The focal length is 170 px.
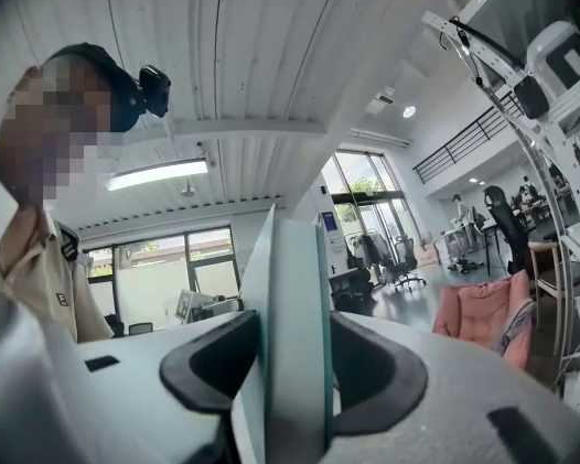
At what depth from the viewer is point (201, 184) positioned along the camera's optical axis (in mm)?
2407

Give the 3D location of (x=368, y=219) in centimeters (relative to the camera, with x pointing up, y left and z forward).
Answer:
(36.0, -234.0, 464.1)

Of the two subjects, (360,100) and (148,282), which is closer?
(360,100)

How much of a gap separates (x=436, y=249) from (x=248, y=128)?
5.442 m

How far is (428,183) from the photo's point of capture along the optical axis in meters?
5.158

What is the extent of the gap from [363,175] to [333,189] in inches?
61.27

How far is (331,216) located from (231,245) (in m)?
2.415

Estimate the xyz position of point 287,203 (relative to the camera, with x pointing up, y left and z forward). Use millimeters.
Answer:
(631, 60, 3598)

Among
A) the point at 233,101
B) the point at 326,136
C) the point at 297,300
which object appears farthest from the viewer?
the point at 326,136

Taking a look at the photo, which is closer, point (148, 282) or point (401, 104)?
point (148, 282)

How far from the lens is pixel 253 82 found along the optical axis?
1179 mm

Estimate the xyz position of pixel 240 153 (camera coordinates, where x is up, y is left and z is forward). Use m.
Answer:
(1.052, 0.658, 2.056)

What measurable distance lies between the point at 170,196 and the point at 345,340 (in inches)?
124.96

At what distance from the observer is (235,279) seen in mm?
3208

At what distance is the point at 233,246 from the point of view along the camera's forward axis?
3.251 m

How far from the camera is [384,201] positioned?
16.604ft

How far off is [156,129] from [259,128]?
3.567 ft

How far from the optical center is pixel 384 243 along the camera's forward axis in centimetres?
376.4

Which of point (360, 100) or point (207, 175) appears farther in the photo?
point (207, 175)

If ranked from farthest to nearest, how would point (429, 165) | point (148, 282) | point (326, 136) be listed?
point (429, 165) → point (148, 282) → point (326, 136)

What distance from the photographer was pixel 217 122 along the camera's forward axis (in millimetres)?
1443

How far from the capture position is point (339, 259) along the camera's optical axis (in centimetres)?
364.9

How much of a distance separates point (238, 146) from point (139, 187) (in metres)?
1.656
